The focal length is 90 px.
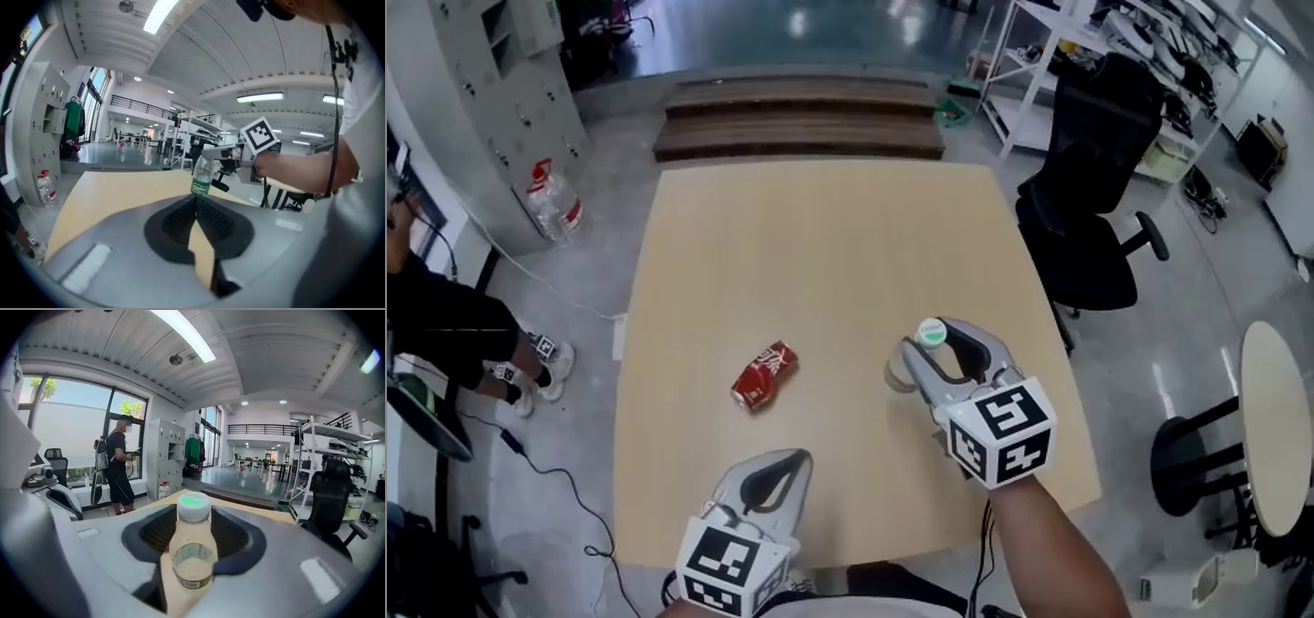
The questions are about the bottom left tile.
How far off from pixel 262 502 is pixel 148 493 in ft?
8.675

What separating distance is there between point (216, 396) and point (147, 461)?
246.0 centimetres

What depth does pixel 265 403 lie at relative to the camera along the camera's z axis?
4.617 meters

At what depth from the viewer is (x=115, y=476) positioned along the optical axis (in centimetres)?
96.3

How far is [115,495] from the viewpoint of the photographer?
1074 mm

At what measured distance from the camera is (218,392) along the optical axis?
2064mm

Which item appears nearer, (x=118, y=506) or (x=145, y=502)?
(x=118, y=506)

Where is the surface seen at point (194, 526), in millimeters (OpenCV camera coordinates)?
(1, 66, 89)

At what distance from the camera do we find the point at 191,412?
3247mm

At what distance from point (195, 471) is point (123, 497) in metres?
2.682

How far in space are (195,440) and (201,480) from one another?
4.405ft

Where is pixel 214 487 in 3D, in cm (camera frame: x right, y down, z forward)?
(61.8, 66.5, 256.4)

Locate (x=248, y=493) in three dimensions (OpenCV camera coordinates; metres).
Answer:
(1.387, 0.728, 2.075)

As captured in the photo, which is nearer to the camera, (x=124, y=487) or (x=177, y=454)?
(x=124, y=487)

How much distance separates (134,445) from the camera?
2.146m

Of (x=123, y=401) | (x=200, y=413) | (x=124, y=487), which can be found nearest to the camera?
(x=124, y=487)

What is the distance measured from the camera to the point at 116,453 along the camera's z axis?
0.903m

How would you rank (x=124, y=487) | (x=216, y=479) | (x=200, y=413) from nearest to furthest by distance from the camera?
1. (x=124, y=487)
2. (x=216, y=479)
3. (x=200, y=413)

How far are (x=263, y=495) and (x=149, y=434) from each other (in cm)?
310.7

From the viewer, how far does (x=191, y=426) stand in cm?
337.3

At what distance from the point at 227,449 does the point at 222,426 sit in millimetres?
1612

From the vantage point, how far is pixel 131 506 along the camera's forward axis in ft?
3.771

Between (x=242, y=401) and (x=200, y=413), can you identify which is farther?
(x=200, y=413)
